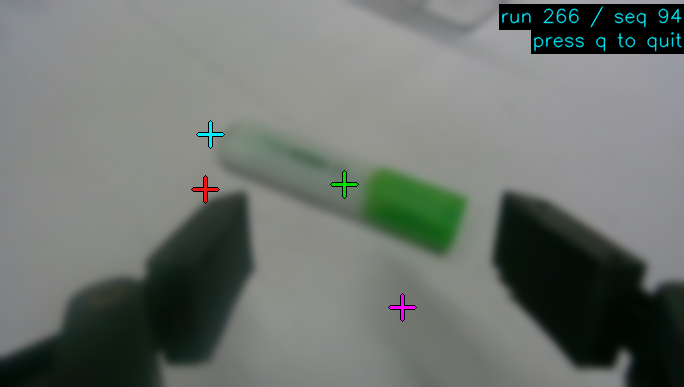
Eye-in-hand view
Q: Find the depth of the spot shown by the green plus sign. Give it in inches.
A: 6.1in
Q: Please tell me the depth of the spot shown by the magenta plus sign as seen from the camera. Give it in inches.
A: 5.4in
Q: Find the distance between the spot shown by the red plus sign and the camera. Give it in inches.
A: 6.9in
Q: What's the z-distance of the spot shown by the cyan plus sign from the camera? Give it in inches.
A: 7.7in
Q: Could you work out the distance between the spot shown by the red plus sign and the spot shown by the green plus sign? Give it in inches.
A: 2.8in
